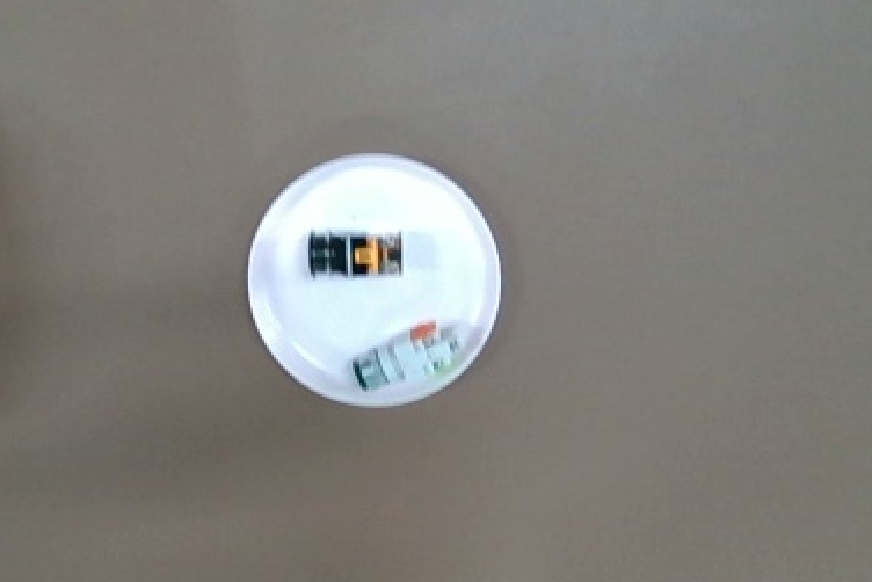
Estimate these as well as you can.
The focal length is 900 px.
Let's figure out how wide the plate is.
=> 18.4 cm
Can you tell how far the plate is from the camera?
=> 67.4 cm
